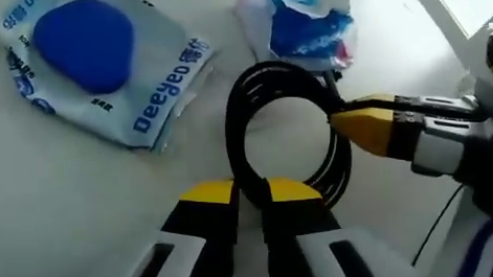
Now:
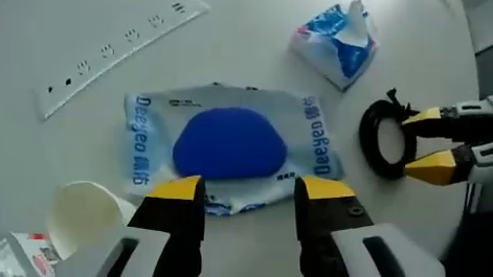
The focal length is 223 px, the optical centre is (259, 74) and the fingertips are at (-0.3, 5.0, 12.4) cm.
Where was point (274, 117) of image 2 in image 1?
[145, 39]
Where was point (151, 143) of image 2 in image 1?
[39, 3]
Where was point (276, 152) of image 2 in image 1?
[116, 73]
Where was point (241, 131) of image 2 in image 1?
[101, 29]
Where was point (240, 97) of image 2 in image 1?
[130, 5]
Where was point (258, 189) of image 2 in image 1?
[66, 95]
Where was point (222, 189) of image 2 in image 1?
[44, 71]
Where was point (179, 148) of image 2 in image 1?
[49, 16]
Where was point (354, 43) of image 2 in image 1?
[304, 11]
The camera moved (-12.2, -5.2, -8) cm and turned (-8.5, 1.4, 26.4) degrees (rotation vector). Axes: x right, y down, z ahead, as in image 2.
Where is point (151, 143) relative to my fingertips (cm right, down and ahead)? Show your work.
In image 1: (39, 3)
Lens distortion: too large to triangulate
Depth by eye ≈ 19.5 cm
Right of the camera ≈ -10.7 cm
Down from the camera ≈ 6.8 cm
From the fingertips = (right, down, depth) - fingertips = (-10.7, 6.8, 19.5) - (-0.3, 5.0, 12.4) = (-10.4, 1.8, 7.1) cm
Is that point where the fingertips would close? no
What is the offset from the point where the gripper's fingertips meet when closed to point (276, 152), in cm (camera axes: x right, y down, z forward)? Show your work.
In image 1: (116, 73)
Lens distortion: too large to triangulate
Depth by eye ≈ 21.4 cm
Right of the camera ≈ 1.7 cm
Down from the camera ≈ 7.8 cm
From the fingertips = (right, down, depth) - fingertips = (1.7, 7.8, 21.4) - (-0.3, 5.0, 12.4) = (2.0, 2.8, 9.0) cm
Is that point where the fingertips would close? no
